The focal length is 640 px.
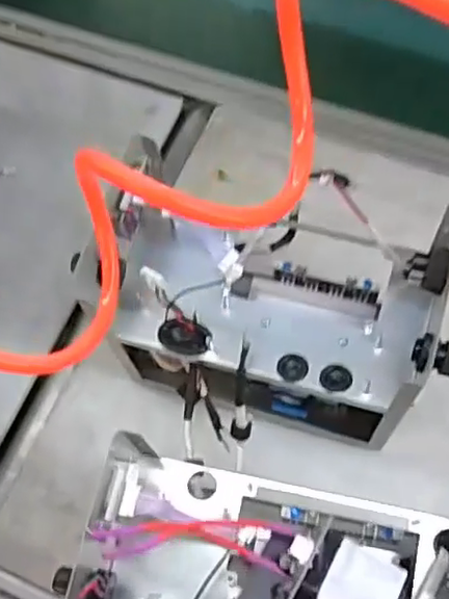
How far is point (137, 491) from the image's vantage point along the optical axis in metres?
0.434

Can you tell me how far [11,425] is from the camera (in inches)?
27.47

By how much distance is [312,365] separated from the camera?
1.777 feet

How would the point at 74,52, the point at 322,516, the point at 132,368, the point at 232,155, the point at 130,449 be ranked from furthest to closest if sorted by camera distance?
the point at 74,52 > the point at 232,155 > the point at 132,368 > the point at 322,516 > the point at 130,449

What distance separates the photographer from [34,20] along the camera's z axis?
0.979m

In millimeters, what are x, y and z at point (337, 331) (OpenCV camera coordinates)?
(97, 29, 550)

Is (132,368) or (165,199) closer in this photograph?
(165,199)

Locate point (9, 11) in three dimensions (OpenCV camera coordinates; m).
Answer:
(-0.301, -0.394, 0.982)

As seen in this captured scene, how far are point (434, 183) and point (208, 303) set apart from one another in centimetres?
37.5

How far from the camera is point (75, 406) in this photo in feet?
2.249

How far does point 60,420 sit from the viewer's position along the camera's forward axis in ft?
2.237

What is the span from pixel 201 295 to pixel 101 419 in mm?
201

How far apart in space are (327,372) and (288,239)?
0.691ft

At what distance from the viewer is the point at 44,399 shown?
2.312 ft

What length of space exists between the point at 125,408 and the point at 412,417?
0.992ft

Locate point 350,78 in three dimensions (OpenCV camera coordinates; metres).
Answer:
(0.154, -0.261, 0.834)

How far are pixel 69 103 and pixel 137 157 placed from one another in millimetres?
340

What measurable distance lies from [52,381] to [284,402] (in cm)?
27.4

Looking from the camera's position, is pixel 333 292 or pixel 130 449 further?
pixel 333 292

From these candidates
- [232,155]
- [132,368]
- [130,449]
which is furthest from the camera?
[232,155]

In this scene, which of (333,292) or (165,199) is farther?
(333,292)

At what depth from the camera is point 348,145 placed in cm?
80.7

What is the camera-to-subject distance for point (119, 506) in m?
0.433
